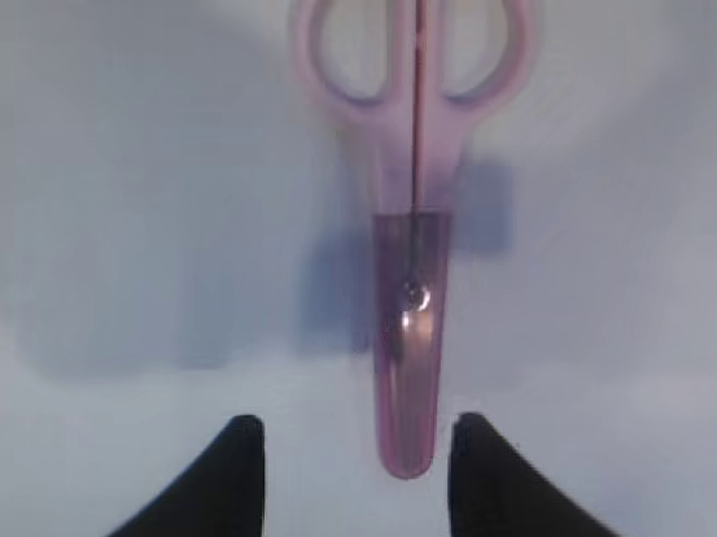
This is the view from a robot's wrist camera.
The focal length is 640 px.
- From the fingertips, how far forward (along the gripper axis) is the pink scissors?
[1] 6.5cm [2] 4.5cm
- 2
- How far do I need to slide sideways to line up with the pink scissors in centimetres?
- right 1.3cm
